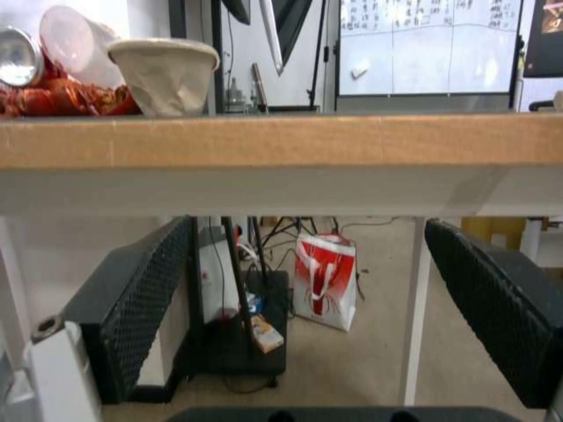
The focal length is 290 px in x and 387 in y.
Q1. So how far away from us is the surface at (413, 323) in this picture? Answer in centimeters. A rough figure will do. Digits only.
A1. 82

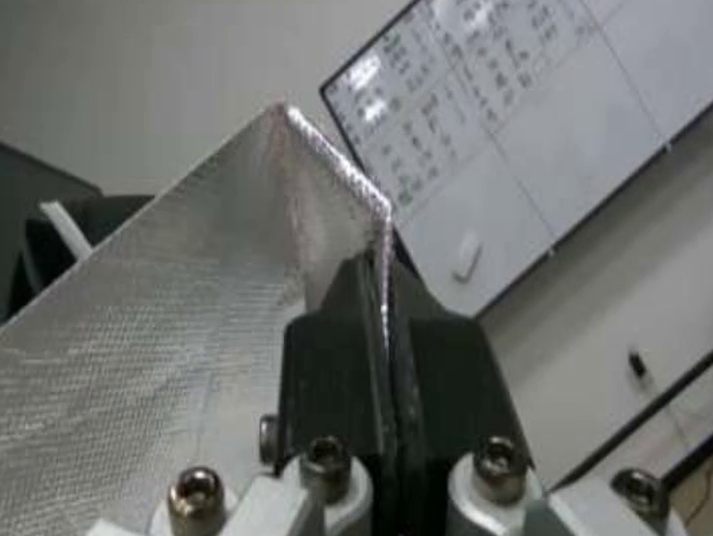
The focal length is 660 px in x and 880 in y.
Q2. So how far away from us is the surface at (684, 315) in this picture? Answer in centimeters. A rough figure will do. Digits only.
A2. 281

